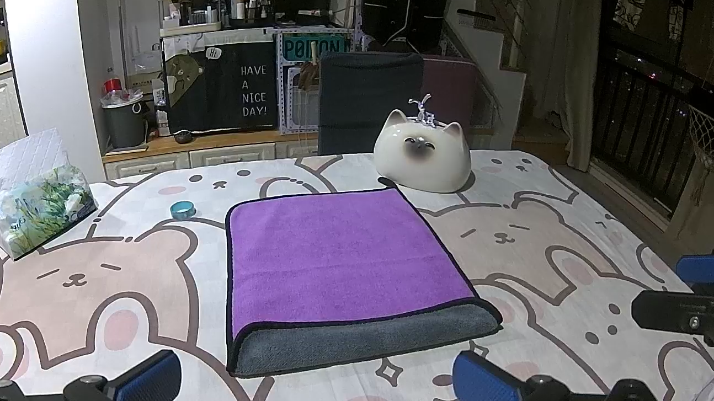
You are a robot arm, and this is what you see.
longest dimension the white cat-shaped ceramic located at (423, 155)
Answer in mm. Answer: about 175 mm
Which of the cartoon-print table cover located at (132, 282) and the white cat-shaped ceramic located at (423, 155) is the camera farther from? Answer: the white cat-shaped ceramic
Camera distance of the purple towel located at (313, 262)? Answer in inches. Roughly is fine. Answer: about 21 in
